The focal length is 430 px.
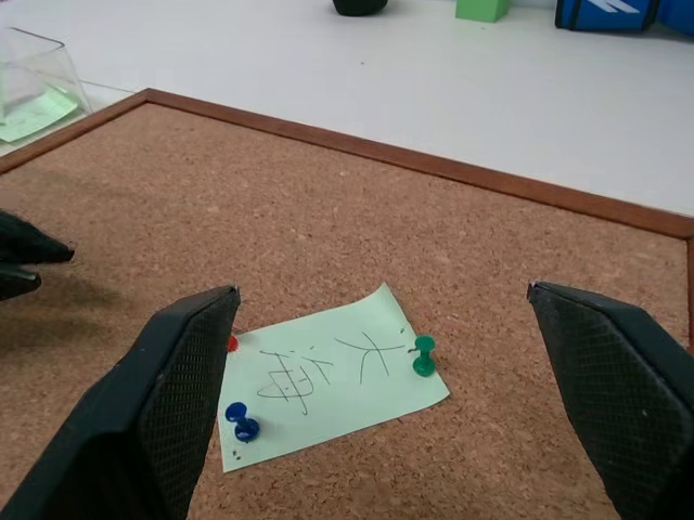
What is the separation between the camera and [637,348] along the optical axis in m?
0.07

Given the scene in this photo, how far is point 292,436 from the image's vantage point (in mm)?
135

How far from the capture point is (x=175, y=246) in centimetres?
20.3

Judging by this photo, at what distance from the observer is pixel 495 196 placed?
0.23 m

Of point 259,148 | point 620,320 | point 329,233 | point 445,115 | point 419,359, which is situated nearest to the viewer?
point 620,320

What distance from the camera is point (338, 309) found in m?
0.17

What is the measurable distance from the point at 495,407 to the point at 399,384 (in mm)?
32

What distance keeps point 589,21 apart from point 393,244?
1.378 ft

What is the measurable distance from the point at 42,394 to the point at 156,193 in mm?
122

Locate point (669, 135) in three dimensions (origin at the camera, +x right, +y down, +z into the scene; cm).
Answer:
(22.2, -8.5, 28.6)

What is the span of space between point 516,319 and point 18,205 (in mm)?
261

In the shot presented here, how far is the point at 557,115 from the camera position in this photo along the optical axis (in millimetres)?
313

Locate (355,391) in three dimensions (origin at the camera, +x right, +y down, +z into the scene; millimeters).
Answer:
(5, 45, 145)

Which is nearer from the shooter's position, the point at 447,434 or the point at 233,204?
the point at 447,434

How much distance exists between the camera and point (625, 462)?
0.219 ft

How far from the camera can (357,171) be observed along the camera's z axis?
0.805ft

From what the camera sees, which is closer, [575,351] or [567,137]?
[575,351]

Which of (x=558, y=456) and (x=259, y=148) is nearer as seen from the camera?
(x=558, y=456)

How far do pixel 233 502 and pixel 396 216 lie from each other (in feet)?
0.47

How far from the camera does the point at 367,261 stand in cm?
19.1

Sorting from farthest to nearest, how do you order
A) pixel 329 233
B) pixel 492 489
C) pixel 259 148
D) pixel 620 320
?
pixel 259 148, pixel 329 233, pixel 492 489, pixel 620 320

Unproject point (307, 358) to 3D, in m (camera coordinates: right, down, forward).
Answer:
(-0.012, 0.035, 0.156)

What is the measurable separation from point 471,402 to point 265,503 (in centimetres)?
7.1
